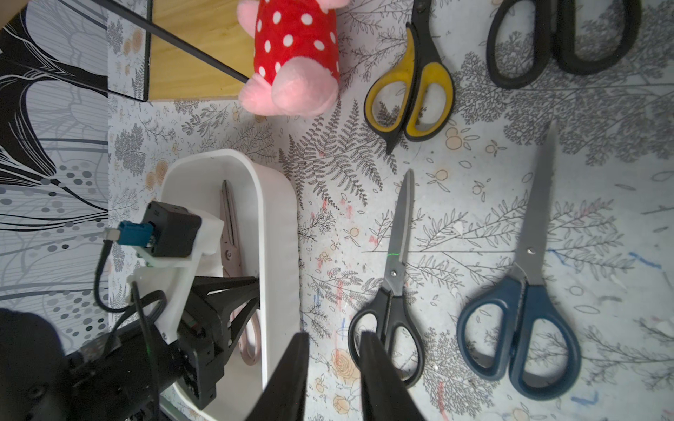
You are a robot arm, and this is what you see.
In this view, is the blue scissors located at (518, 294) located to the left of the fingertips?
No
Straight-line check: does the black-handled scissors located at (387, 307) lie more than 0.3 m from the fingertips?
No
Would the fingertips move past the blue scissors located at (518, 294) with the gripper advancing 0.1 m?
Yes
